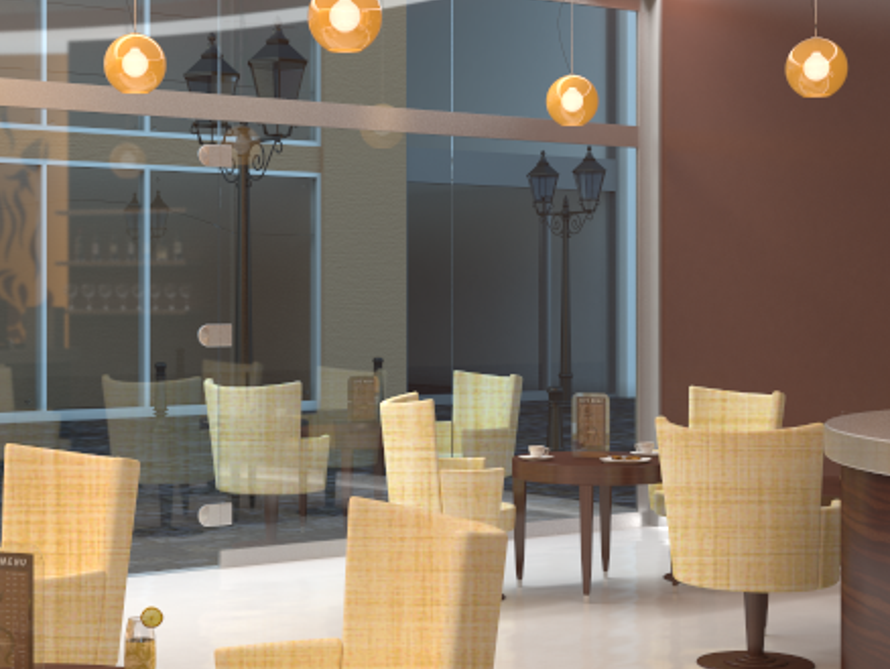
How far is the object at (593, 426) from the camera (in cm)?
935.5
